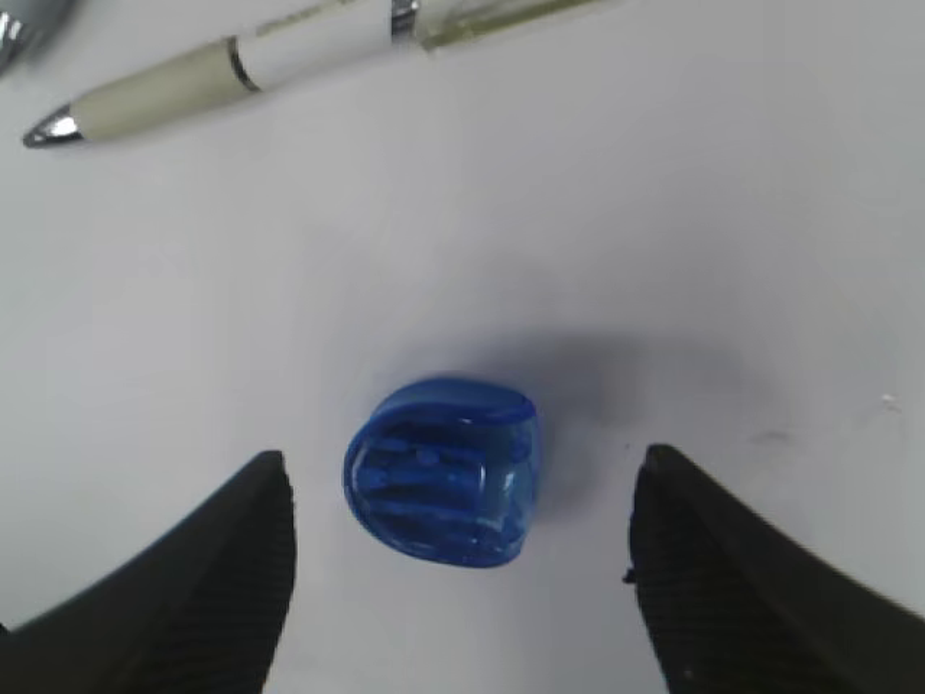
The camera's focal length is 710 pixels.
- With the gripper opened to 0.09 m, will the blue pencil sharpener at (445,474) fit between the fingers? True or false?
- true
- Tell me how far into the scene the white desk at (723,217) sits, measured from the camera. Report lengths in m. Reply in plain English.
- In camera coordinates, the white desk at (723,217) has a depth of 0.145 m.
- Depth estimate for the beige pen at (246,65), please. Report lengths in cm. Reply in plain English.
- In camera coordinates, the beige pen at (246,65) has a depth of 14.6 cm.
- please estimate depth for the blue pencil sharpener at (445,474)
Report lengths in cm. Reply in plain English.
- The distance from the camera to the blue pencil sharpener at (445,474) is 14.8 cm.
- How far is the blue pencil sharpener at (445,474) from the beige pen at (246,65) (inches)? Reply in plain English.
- The blue pencil sharpener at (445,474) and the beige pen at (246,65) are 3.7 in apart.
